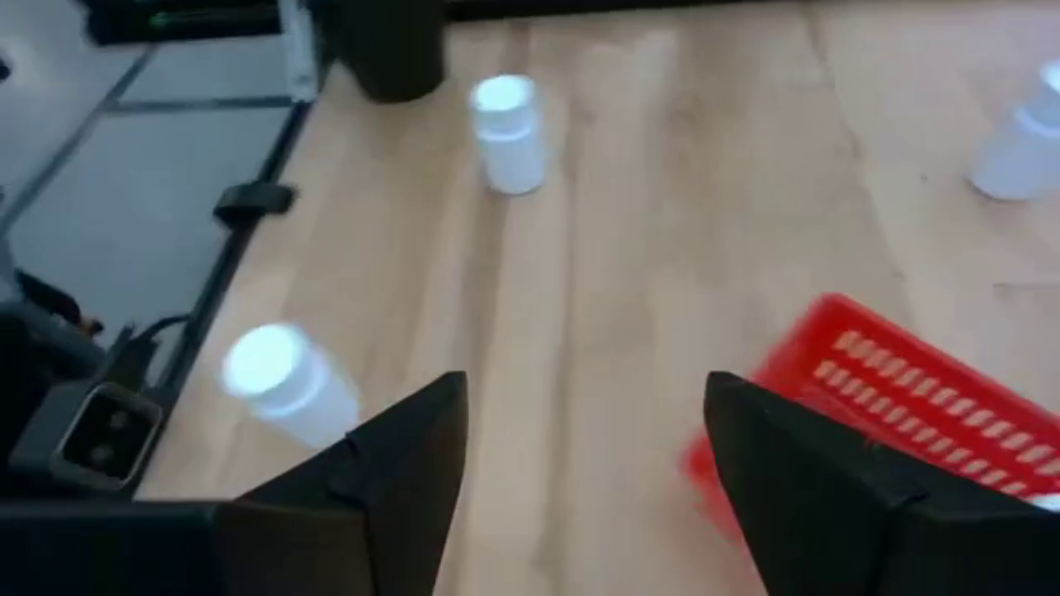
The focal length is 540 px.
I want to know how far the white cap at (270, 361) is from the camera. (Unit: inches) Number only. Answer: 9.3
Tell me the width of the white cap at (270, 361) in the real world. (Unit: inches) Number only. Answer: 1.6
